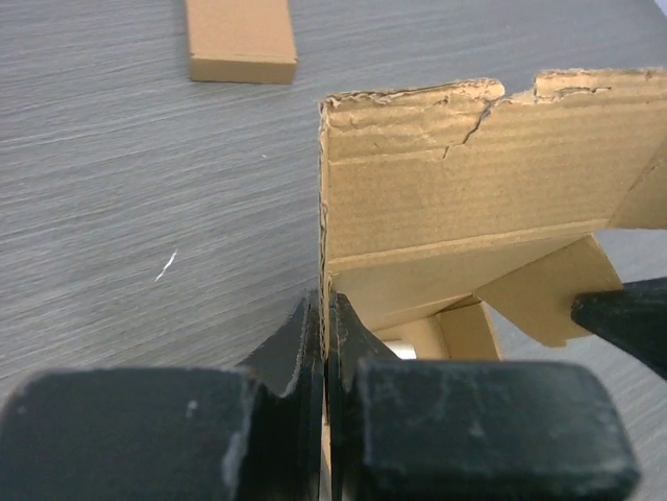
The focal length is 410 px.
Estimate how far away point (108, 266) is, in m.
0.268
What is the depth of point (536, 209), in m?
0.136
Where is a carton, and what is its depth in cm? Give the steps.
Location: (240, 39)
Edges: (189, 41), (294, 41)
Apparent size = 294 - 189 = 105 px
True size ≈ 8.3 cm
Distance = focal length · true size / apparent size = 410 · 8.3 / 105 = 32.4 cm
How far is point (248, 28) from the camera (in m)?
0.329
